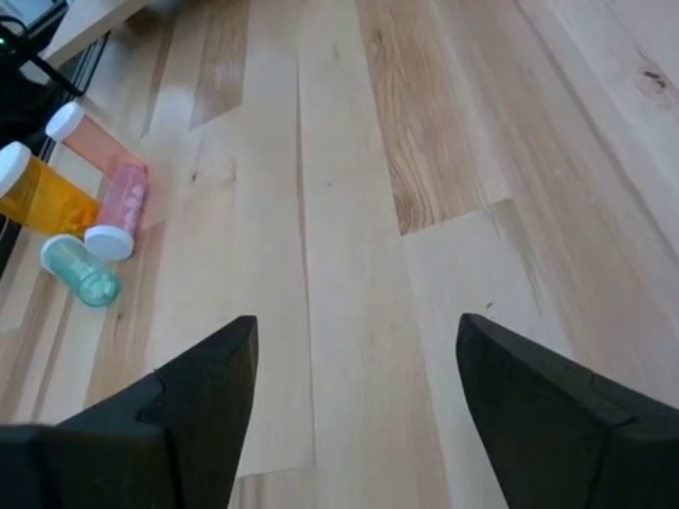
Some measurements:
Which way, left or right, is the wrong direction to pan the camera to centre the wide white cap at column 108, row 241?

right

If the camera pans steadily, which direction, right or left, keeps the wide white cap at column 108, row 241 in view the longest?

left

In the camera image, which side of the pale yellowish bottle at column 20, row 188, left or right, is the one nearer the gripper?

right

